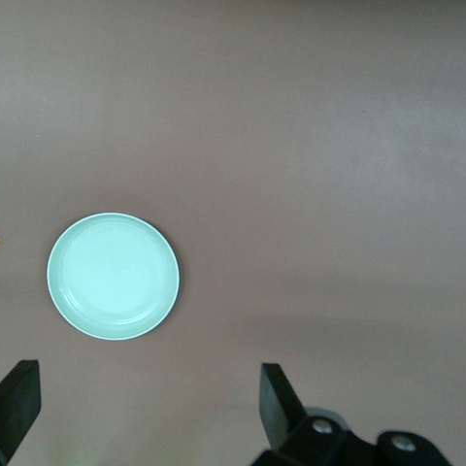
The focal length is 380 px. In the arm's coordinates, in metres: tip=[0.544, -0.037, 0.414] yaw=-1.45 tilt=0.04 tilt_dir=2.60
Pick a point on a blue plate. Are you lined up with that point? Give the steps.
Blue plate: pixel (112, 272)
Going straight down, the gripper lands at: (174, 234)
Error right in the picture ≈ -0.097 m
Error up in the picture ≈ -0.058 m
Picture right, in the arm's axes = (cos(yaw), sin(yaw)) = (cos(-1.45), sin(-1.45)) = (0.121, -0.993)
Picture up, in the arm's axes = (-sin(yaw), cos(yaw)) = (0.993, 0.121)
Move = error right * picture right + error up * picture up = -0.097 * (0.121, -0.993) + (-0.058) * (0.993, 0.121) = (-0.069, 0.089) m
Target = tip + move = (0.544, -0.037) + (-0.069, 0.089) = (0.475, 0.052) m
Length of the move = sqrt((-0.069)^2 + 0.089^2) = 0.113 m
Lined up (within 0.02 m)? 0.113 >= 0.02, so no
